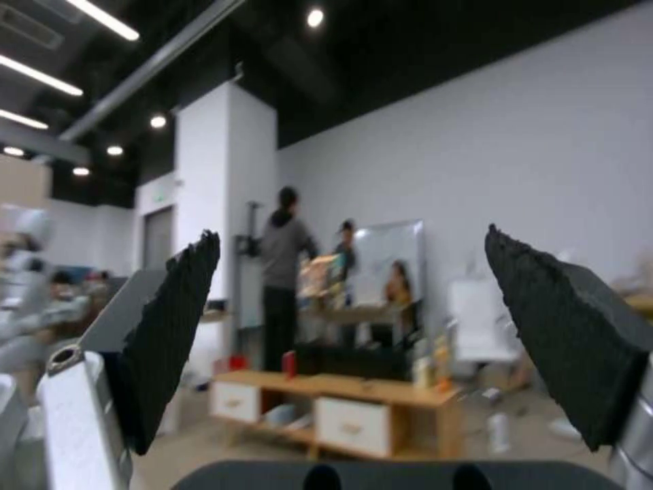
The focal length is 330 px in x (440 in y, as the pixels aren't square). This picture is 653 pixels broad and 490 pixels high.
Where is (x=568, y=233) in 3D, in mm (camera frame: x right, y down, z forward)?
(2748, -51, 3806)

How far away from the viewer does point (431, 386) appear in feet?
5.687

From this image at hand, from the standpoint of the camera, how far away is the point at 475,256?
14.224 ft

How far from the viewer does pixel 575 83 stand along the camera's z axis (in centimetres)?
390.6

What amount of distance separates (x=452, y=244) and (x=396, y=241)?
30.06 inches

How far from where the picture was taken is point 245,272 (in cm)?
459.7

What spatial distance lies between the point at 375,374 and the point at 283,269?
1203mm

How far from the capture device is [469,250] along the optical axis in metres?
4.400

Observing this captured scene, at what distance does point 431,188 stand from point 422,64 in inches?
54.21

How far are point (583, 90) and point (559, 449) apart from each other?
10.668 feet

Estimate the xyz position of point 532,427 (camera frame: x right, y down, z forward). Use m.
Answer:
(1.510, 1.041, 2.452)

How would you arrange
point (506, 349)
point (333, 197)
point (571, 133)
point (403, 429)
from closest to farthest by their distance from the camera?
1. point (403, 429)
2. point (506, 349)
3. point (571, 133)
4. point (333, 197)

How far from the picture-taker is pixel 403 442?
175.3cm

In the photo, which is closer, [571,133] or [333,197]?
[571,133]

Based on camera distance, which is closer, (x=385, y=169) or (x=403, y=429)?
(x=403, y=429)

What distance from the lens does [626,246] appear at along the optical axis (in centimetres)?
351.7

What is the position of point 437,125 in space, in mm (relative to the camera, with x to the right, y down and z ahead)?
(1550, -1232, 4781)

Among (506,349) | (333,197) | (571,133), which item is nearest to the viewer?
(506,349)

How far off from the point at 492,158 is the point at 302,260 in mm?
2784

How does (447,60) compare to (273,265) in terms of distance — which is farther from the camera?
(447,60)

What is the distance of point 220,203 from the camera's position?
4.328 metres

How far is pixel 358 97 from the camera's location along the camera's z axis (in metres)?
5.445

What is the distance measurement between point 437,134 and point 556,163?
4.832 feet
